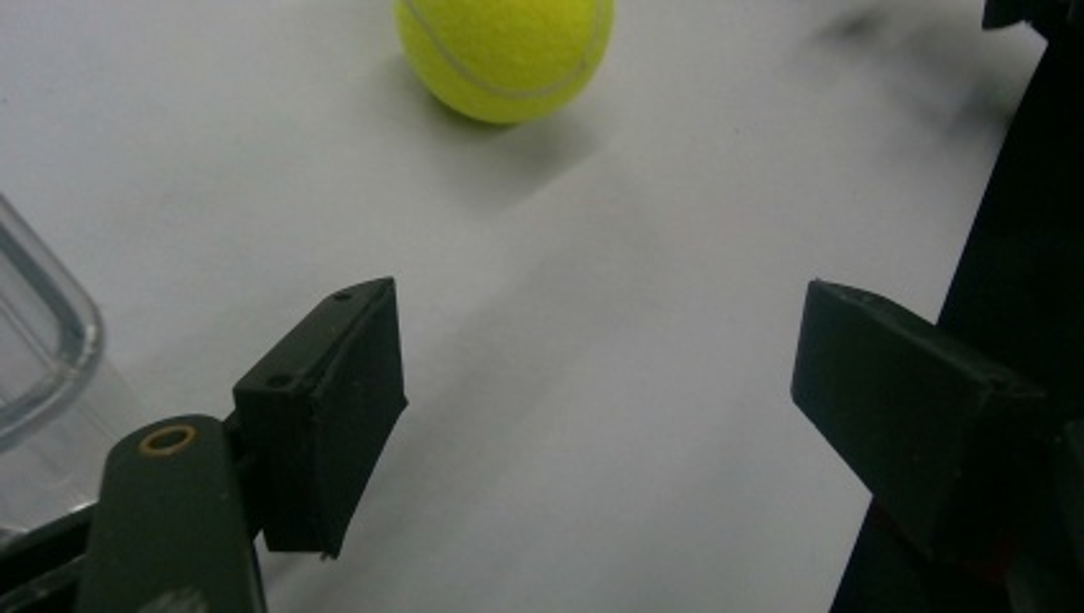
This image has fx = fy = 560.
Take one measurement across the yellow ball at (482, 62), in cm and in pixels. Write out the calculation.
Physical size ≈ 5.5 cm
Edge pixels: (410, 62), (599, 62)
Size in the image = 599 - 410 = 189 px
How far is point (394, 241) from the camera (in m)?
0.161
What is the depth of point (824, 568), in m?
0.161
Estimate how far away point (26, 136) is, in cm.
13.9
